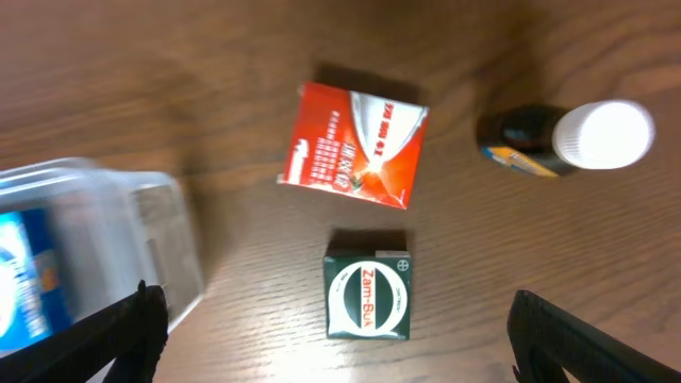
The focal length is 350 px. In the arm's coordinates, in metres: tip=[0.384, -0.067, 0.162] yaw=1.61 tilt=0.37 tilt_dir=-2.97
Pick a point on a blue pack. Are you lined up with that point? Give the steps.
Blue pack: pixel (34, 313)
Going straight down, the gripper lands at: (350, 222)
Gap right in the image ≈ -0.238 m
Gap up in the image ≈ -0.070 m
Image right, in the arm's axes = (cos(yaw), sin(yaw)) = (cos(1.61), sin(1.61)) = (-0.039, 0.999)
Image up, in the arm's axes = (-sin(yaw), cos(yaw)) = (-0.999, -0.039)
Move = gap right × image right + gap up × image up = -0.238 × (-0.039, 0.999) + (-0.070) × (-0.999, -0.039) = (0.079, -0.235) m
New position = tip + move = (0.384, -0.067) + (0.079, -0.235) = (0.463, -0.302) m
Distance to move = √(0.079² + (-0.235)²) = 0.248 m
Lined up (within 0.02 m)? 0.248 ≥ 0.02, so no
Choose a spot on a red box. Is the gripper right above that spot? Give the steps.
Red box: pixel (358, 131)
Going straight down, the gripper lands at: (350, 222)
Gap right in the image ≈ 0.006 m
Gap up in the image ≈ 0.066 m
Image right, in the arm's axes = (cos(yaw), sin(yaw)) = (cos(1.61), sin(1.61)) = (-0.039, 0.999)
Image up, in the arm's axes = (-sin(yaw), cos(yaw)) = (-0.999, -0.039)
Move = gap right × image right + gap up × image up = 0.006 × (-0.039, 0.999) + 0.066 × (-0.999, -0.039) = (-0.066, 0.003) m
New position = tip + move = (0.384, -0.067) + (-0.066, 0.003) = (0.318, -0.064) m
Distance to move = √((-0.066)² + 0.003²) = 0.066 m
Lined up (within 0.02 m)? 0.066 ≥ 0.02, so no
